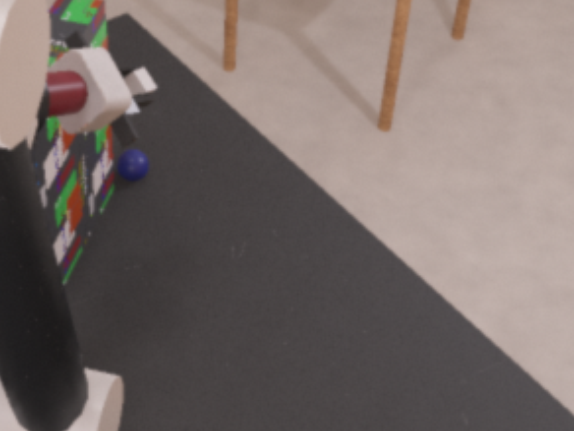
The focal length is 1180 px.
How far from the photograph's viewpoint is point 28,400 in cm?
94.4

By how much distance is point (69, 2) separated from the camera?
1.250 m

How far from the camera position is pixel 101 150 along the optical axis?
1.368 metres

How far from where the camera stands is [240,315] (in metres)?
1.326

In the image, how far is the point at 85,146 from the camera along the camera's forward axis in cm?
130.4

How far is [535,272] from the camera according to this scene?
2.282 meters

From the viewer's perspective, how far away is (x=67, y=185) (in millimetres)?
1272

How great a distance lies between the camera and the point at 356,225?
1439mm

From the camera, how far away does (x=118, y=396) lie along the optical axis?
1068 millimetres
